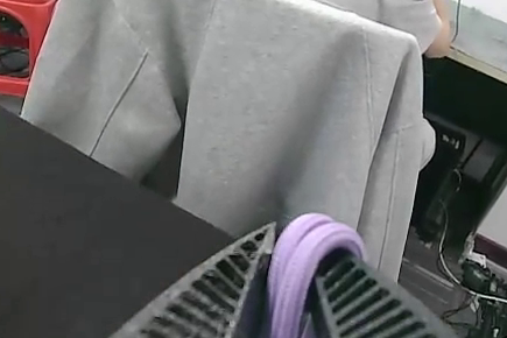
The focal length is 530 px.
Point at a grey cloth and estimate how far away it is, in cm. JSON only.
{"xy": [276, 100], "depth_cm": 73.7}
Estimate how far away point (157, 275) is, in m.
0.54
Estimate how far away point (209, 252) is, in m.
0.58
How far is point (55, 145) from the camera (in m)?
0.65
